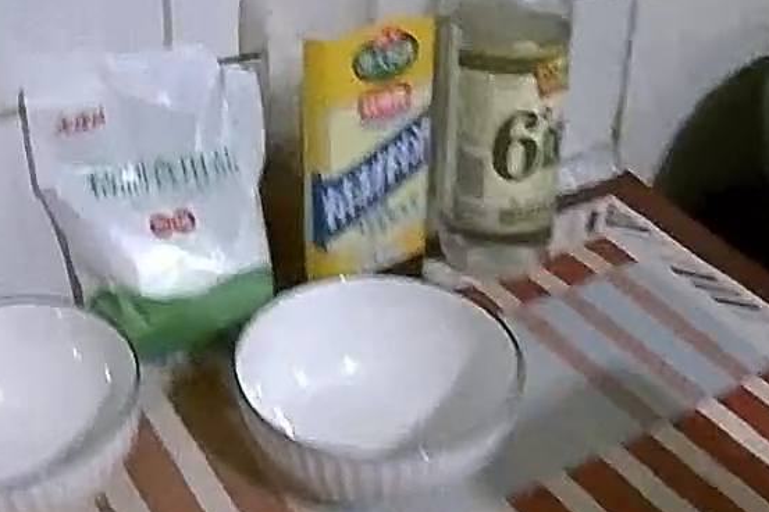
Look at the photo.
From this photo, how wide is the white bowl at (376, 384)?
Roughly 11.8 cm.
